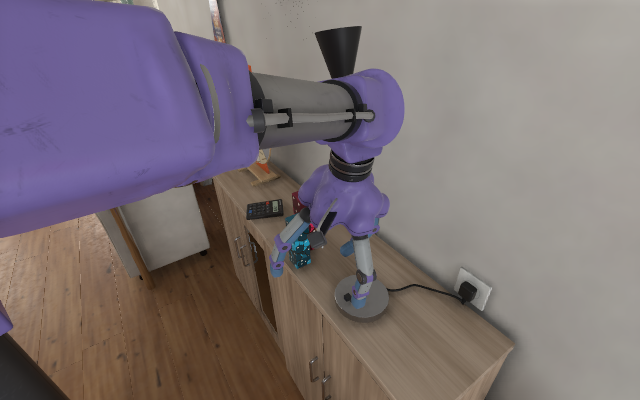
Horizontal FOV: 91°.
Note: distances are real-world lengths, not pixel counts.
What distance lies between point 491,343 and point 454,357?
10.0 cm

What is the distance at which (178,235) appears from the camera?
2014 mm

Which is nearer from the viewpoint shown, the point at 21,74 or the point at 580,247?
the point at 21,74

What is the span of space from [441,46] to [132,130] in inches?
27.23

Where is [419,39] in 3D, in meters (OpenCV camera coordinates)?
(0.217, -0.351, 0.693)

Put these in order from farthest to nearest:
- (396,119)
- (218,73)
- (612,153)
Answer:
(612,153) > (396,119) > (218,73)

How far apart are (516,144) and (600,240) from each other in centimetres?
20.8

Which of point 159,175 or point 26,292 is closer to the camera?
point 159,175

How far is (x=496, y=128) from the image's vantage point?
61.4cm

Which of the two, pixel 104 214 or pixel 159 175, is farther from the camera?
pixel 104 214

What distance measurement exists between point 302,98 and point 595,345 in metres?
0.725

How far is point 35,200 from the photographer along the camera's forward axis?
0.325 ft

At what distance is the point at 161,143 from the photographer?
12.2 centimetres

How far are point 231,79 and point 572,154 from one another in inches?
23.11

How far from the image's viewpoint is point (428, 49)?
0.683 m

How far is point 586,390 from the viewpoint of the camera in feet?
2.077

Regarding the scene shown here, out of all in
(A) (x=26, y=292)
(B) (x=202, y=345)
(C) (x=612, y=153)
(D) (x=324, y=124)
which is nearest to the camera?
(D) (x=324, y=124)

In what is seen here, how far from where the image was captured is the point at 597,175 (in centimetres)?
50.3

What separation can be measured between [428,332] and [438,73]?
58.9 centimetres

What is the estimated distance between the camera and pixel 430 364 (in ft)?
2.253

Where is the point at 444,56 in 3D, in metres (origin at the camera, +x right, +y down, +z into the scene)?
(0.258, -0.297, 0.657)

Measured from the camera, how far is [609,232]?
1.687ft

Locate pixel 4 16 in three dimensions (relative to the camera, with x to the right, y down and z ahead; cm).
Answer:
(-9.8, -5.7, 9.8)
